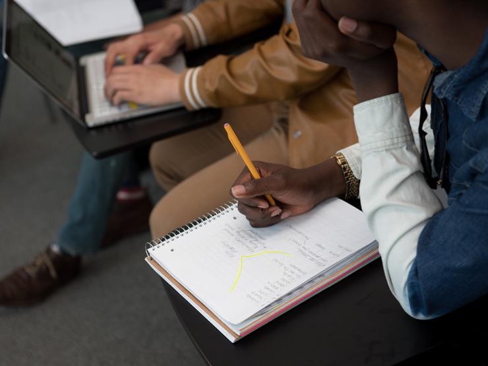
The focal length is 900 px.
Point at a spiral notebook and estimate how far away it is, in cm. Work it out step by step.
Pixel: (260, 262)
Endpoints: (163, 277), (375, 242)
Apparent size = √((375 − 163)² + (277 − 242)²) = 215 px
True size ≈ 25.9 cm
Depth = focal length × true size / apparent size = 900 × 25.9 / 215 = 108.4 cm
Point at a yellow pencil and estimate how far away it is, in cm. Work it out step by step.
Pixel: (245, 157)
Endpoints: (225, 124), (274, 205)
Apparent size = √((274 − 225)² + (205 − 124)²) = 95 px
True size ≈ 11.8 cm
Depth = focal length × true size / apparent size = 900 × 11.8 / 95 = 111.8 cm
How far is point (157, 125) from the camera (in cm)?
148.8
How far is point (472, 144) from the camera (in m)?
0.991
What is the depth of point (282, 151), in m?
1.526
